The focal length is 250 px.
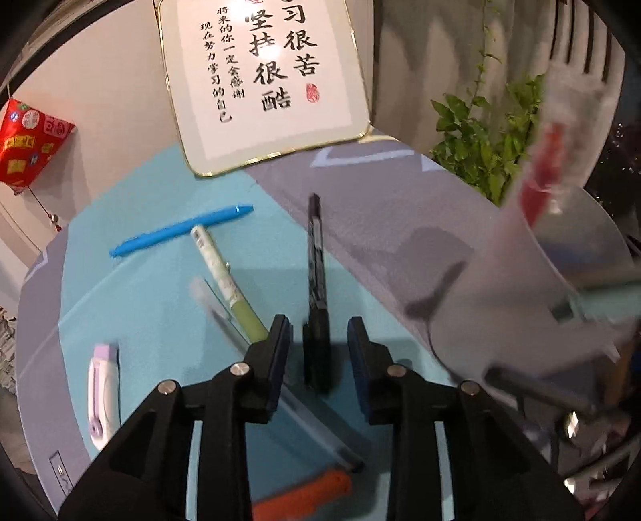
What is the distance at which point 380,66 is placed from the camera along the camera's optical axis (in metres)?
0.59

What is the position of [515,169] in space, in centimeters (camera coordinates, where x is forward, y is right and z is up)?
(36.3, 39.9, 19.1)

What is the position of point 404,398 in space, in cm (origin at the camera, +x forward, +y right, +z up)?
(6.5, 2.6, -4.3)

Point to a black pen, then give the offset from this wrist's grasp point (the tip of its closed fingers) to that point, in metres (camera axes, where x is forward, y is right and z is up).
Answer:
(315,257), offset (0.024, -0.004, 0.038)

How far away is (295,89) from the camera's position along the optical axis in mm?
193

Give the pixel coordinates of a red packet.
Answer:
(28,148)

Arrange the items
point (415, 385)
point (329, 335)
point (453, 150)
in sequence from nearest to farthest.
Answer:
point (415, 385) < point (329, 335) < point (453, 150)

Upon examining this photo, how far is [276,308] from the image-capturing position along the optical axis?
140 mm

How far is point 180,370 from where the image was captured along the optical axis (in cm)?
11.9

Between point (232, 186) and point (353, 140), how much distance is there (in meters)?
0.13

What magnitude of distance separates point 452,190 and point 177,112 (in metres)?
0.27

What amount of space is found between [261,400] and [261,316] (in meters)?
0.07

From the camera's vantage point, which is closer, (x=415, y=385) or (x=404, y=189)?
(x=415, y=385)

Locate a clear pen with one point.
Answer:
(321, 437)

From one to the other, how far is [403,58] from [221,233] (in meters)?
0.77

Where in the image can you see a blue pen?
(180, 233)

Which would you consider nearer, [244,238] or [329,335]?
[329,335]

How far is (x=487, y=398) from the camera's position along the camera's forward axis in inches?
2.33

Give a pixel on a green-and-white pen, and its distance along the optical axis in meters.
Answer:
[224,285], 0.145 meters

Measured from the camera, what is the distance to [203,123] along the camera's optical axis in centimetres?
18.6

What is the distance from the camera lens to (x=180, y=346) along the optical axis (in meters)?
0.13

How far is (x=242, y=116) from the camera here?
0.19 m

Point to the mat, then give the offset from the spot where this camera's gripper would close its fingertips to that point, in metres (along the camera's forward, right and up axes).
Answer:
(128, 313), offset (0.009, -0.144, -0.004)
